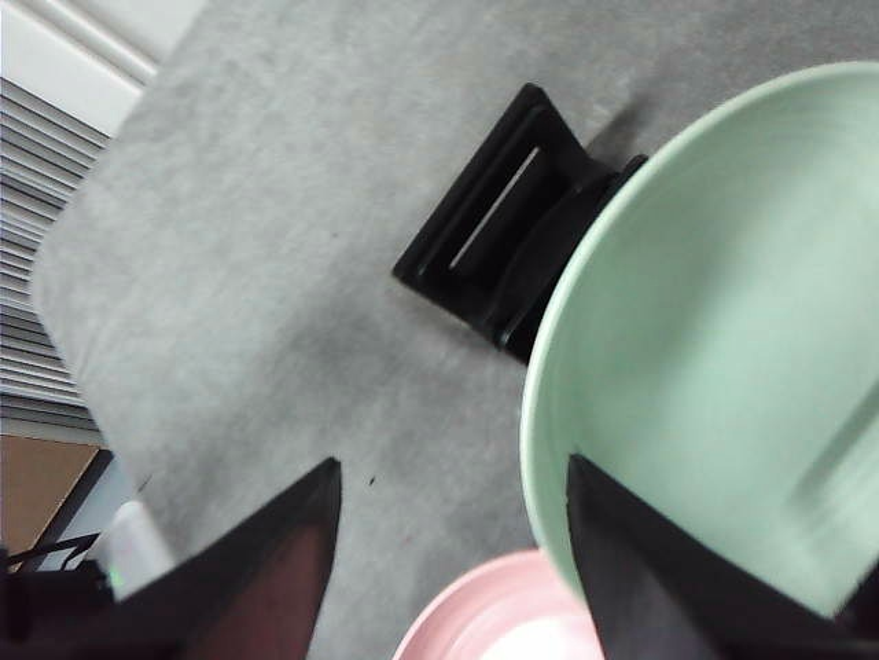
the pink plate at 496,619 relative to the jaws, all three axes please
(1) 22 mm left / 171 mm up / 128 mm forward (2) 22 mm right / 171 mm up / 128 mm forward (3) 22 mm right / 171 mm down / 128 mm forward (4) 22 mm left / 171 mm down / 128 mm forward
3
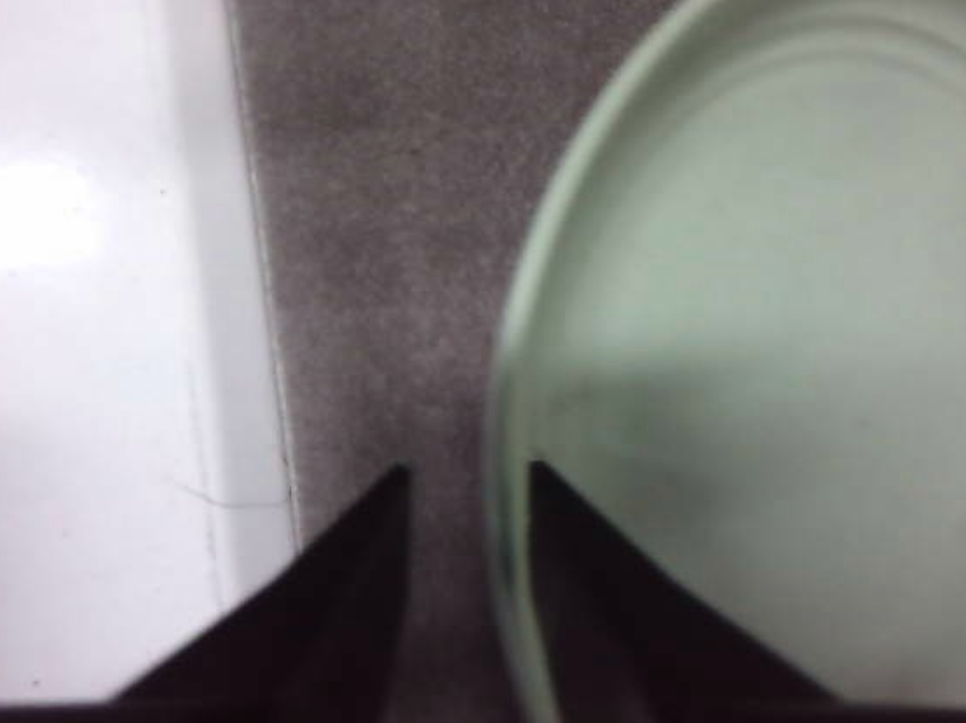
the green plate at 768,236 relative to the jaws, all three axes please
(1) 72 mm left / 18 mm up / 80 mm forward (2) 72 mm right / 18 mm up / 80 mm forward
2
